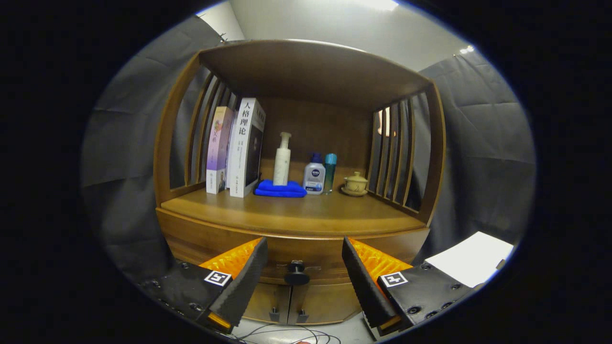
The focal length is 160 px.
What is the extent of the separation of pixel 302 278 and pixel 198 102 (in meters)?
0.454

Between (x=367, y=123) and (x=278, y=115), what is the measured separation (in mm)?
353

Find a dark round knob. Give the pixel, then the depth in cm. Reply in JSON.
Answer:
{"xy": [296, 273], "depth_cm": 17.9}

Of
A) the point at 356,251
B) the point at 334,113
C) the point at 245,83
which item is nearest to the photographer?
the point at 356,251

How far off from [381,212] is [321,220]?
0.159 m

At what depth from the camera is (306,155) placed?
55.8cm

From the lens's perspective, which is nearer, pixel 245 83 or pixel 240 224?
pixel 240 224

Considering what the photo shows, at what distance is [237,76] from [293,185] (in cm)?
40.7

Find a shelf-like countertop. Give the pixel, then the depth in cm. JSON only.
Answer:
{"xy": [292, 210], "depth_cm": 29.8}

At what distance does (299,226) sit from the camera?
9.05 inches

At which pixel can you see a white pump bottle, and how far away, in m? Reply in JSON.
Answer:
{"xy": [282, 160], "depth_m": 0.435}

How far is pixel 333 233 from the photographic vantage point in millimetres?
221

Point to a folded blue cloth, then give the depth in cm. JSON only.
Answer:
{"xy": [279, 188], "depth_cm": 38.9}

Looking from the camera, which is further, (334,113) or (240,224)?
(334,113)

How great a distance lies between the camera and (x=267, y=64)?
27.2 cm

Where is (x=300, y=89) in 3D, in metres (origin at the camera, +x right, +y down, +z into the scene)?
(-0.030, -0.329, 0.430)

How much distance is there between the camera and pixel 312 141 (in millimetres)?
556

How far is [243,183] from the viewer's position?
1.078ft

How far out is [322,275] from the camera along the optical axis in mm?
222

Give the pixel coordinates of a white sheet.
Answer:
(471, 262)

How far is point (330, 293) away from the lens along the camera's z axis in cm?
22.2

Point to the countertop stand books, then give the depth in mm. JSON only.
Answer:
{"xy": [239, 148], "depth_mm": 318}

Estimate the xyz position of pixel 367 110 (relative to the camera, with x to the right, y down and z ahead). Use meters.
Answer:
(0.236, -0.314, 0.546)
